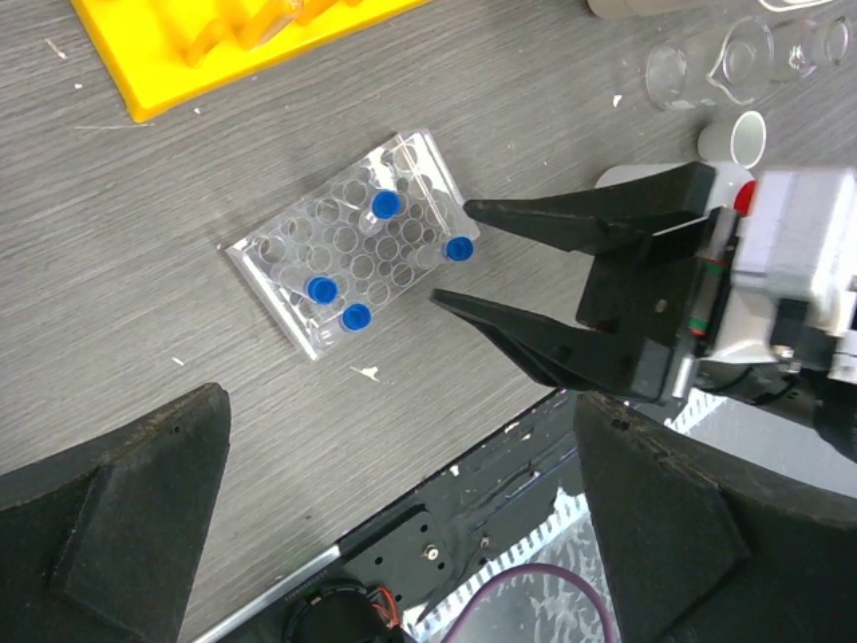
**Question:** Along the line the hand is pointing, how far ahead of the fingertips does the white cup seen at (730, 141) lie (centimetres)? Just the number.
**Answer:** 32.4

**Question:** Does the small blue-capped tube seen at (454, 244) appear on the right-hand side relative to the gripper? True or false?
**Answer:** True

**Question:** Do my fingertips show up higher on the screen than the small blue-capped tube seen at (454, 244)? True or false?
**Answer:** False

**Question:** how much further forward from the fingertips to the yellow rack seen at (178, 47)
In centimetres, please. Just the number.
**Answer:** 20.6

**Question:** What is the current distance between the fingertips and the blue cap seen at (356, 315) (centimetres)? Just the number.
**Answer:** 14.3

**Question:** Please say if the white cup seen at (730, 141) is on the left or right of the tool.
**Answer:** right

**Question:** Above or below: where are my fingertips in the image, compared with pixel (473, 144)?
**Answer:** Below

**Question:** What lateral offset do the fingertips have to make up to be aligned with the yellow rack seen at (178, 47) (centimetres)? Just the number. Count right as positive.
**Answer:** -11.1

